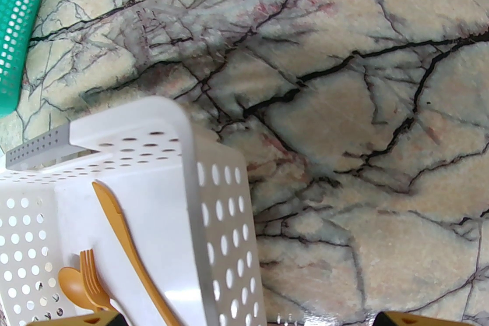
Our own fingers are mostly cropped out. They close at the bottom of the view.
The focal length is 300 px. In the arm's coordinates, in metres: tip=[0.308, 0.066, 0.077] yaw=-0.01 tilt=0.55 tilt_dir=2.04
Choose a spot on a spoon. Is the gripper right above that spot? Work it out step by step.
Spoon: pixel (71, 283)
Where the gripper would land: (294, 252)
Error right in the image ≈ -0.185 m
Error up in the image ≈ -0.049 m
Image right, in the arm's axes = (cos(yaw), sin(yaw)) = (cos(-0.01), sin(-0.01)) = (1.000, -0.010)
Image up, in the arm's axes = (-sin(yaw), cos(yaw)) = (0.010, 1.000)
Move = error right × image right + error up × image up = -0.185 × (1.000, -0.010) + (-0.049) × (0.010, 1.000) = (-0.185, -0.047) m
Target = tip + move = (0.308, 0.066) + (-0.185, -0.047) = (0.123, 0.019) m
Distance to move = √((-0.185)² + (-0.047)²) = 0.191 m
Lined up (within 0.02 m)? 0.191 ≥ 0.02, so no
